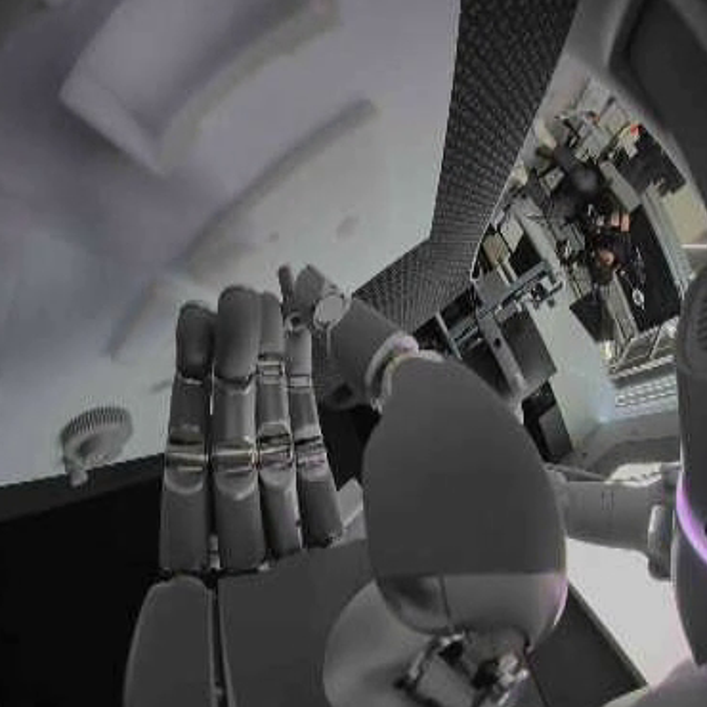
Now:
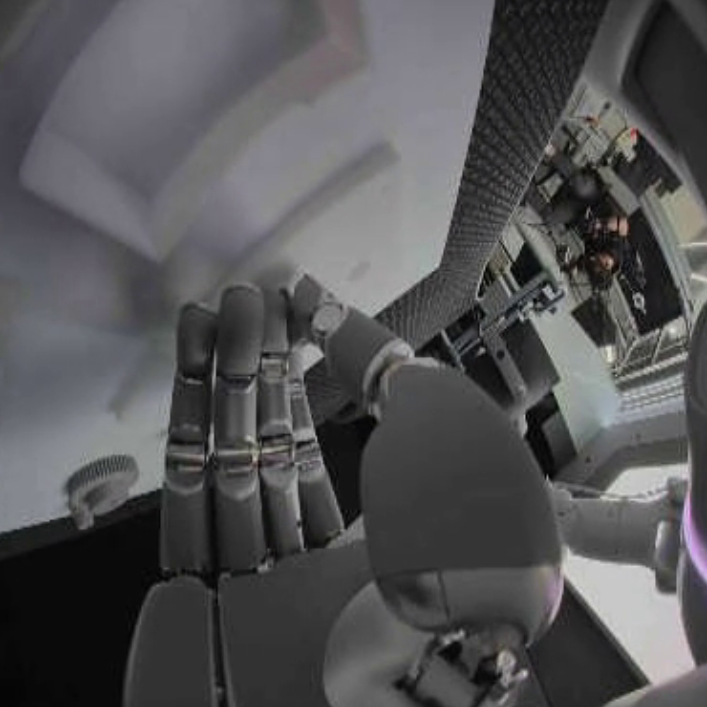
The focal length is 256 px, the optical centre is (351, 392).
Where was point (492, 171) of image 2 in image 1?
[476, 140]
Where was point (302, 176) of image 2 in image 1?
[289, 126]
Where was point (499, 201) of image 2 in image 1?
[487, 174]
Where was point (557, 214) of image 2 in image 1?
[557, 209]
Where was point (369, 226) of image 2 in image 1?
[354, 181]
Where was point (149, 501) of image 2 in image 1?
[147, 468]
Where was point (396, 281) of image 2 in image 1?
[385, 247]
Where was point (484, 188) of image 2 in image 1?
[470, 157]
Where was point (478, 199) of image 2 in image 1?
[464, 169]
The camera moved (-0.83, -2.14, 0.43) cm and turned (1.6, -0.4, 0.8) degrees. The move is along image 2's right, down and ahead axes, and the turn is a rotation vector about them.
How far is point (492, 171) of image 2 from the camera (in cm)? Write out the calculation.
Same point in image 1: (476, 140)
Lens distortion: too large to triangulate
Depth by eye ≈ 14.5 cm
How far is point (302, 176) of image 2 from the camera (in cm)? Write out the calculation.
Same point in image 1: (289, 126)
Lens distortion: too large to triangulate
Depth by eye ≈ 7.9 cm
